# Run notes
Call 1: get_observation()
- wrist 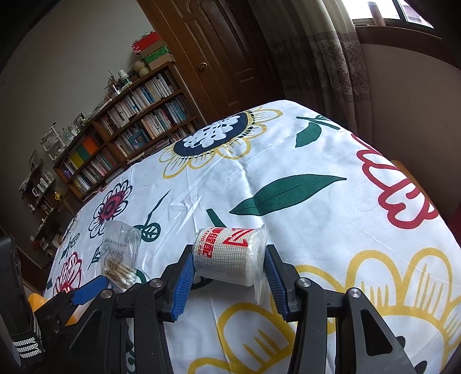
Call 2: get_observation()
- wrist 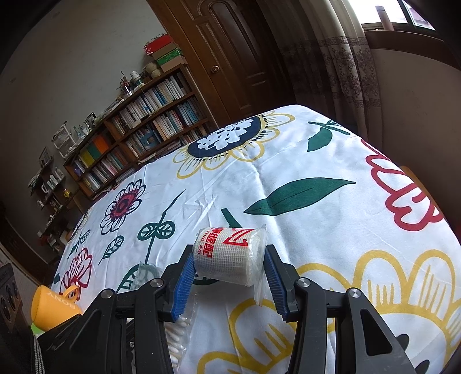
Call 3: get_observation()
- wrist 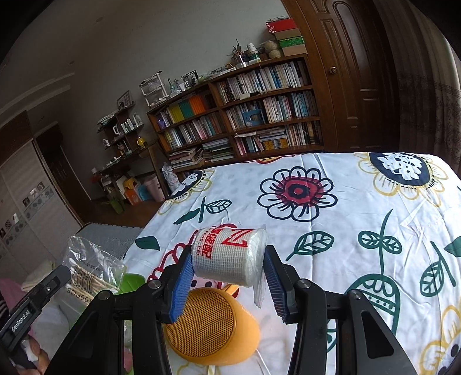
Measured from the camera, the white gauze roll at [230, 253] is 0.095 m away.
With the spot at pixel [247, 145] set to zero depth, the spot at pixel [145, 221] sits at 0.339 m.
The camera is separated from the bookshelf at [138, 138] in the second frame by 1.351 m.
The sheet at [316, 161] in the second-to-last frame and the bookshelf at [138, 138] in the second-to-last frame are 1.584 m apart.
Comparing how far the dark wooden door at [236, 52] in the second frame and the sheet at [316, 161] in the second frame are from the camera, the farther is the dark wooden door.
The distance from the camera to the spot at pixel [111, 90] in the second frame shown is 1.104 m.
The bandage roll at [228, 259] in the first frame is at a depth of 0.098 m.
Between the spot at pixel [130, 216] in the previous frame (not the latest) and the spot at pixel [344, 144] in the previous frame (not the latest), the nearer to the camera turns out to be the spot at pixel [344, 144] in the previous frame (not the latest).
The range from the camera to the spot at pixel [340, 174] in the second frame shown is 0.157 m.
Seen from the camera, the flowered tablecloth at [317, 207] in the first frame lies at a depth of 0.136 m.
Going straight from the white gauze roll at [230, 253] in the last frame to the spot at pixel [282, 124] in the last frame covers 1.432 m.
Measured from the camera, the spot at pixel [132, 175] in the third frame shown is 2.629 m away.
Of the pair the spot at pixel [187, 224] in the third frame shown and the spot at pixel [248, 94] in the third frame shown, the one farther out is the spot at pixel [248, 94] in the third frame shown.
